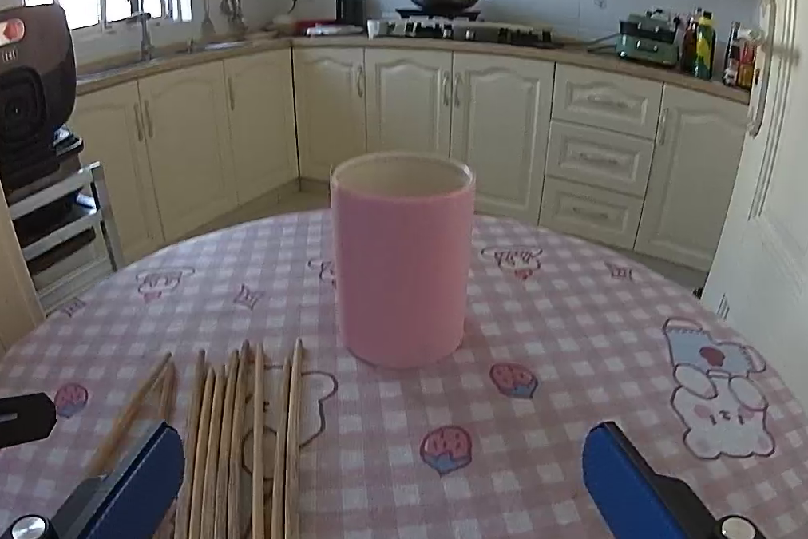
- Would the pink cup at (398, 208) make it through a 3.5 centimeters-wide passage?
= No
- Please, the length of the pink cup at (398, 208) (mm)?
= 129
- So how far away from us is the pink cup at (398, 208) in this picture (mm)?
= 236
